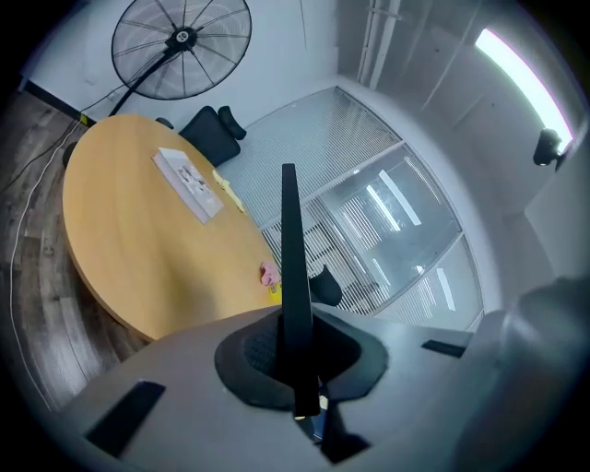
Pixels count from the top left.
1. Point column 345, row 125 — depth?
1.151 metres
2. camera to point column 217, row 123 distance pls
0.918 metres
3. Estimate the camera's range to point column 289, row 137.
1.189 metres
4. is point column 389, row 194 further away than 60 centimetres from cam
Yes
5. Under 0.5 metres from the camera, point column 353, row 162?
No
